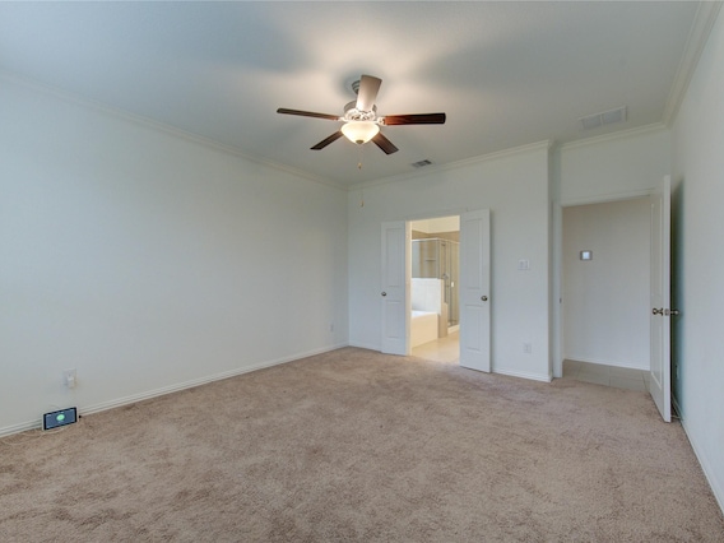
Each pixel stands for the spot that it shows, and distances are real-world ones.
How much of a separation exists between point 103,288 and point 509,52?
12.2 ft

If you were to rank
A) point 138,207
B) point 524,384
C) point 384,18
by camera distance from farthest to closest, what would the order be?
1. point 524,384
2. point 138,207
3. point 384,18

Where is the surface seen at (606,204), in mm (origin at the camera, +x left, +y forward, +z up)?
(-3187, 4669, 879)

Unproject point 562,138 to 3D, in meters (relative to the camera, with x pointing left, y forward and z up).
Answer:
(-2.19, 3.88, 1.46)

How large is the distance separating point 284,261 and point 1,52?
312 cm

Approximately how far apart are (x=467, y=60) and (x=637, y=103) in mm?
1813

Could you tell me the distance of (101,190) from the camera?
291 centimetres

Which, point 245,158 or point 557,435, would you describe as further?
point 245,158

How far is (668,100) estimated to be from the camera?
307 centimetres

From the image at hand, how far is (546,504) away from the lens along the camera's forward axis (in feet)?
6.05

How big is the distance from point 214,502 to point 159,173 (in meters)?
2.98

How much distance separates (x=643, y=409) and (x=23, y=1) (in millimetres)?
5274

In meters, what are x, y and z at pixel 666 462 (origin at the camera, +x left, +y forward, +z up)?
(-1.92, 2.28, -1.21)

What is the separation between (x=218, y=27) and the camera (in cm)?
205

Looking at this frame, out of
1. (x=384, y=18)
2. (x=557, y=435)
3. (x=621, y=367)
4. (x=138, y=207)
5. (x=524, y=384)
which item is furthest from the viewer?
(x=621, y=367)

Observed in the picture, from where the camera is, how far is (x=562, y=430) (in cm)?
272

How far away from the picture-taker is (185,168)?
3.53m

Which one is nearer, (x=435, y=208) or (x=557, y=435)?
(x=557, y=435)

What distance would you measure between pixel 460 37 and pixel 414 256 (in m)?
5.46

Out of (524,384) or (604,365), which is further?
(604,365)

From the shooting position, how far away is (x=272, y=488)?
190 cm

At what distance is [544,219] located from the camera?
3988 millimetres

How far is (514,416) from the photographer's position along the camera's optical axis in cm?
297
